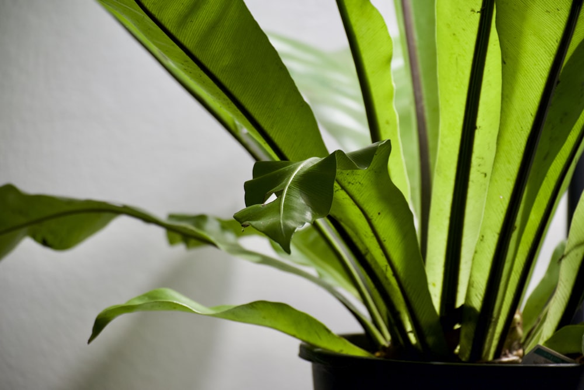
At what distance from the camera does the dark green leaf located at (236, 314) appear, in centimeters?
Roughly 55.3 cm from the viewpoint.
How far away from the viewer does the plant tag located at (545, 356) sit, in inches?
Roughly 21.3 in.
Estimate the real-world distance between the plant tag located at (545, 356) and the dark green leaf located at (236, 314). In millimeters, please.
~231 mm
